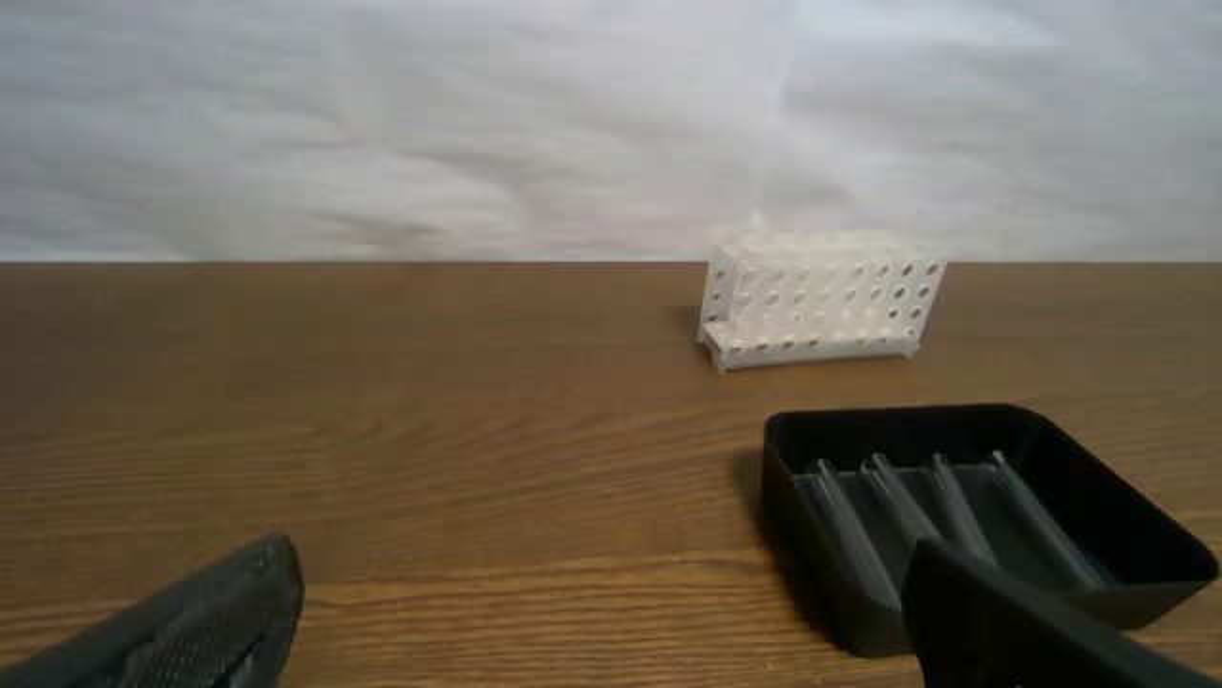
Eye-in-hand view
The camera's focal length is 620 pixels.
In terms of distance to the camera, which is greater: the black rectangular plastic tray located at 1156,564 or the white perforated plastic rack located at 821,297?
The white perforated plastic rack
